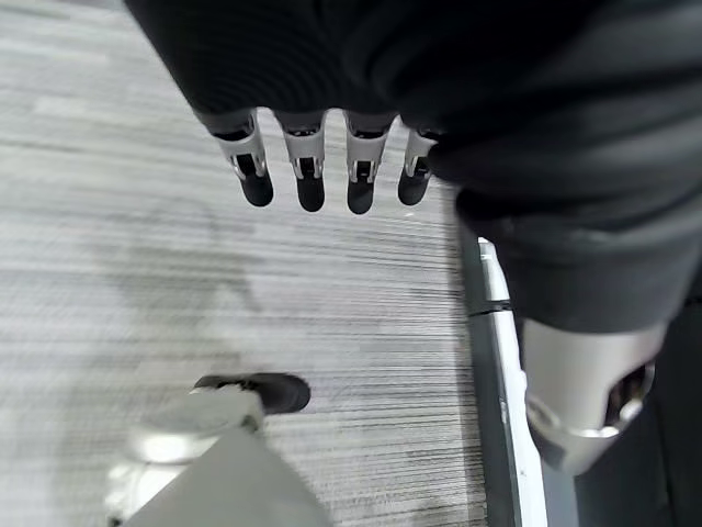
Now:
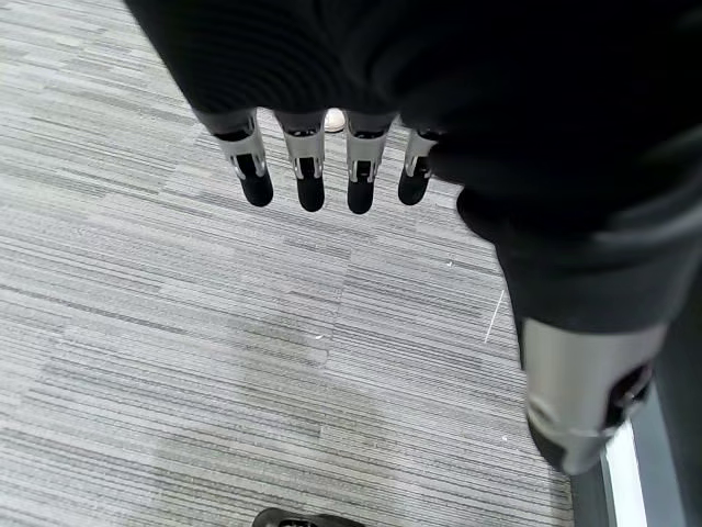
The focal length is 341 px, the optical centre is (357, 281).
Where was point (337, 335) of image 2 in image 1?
hidden
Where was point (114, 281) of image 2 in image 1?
out of view
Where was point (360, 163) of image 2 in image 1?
on the gripper
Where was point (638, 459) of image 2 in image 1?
hidden
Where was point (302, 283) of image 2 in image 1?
hidden
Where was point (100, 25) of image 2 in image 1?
out of view
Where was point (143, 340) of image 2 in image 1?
[42, 162]
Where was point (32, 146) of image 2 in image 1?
out of view
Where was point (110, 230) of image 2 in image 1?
out of view
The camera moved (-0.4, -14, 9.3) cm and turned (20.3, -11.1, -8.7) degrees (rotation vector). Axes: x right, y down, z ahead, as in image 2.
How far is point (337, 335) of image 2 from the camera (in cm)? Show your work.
Same point in image 1: hidden, so can't triangulate
Estimated depth ≈ 65.4 cm
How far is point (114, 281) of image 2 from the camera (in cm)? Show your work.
Same point in image 1: out of view, so can't triangulate
Estimated depth ≈ 63.4 cm
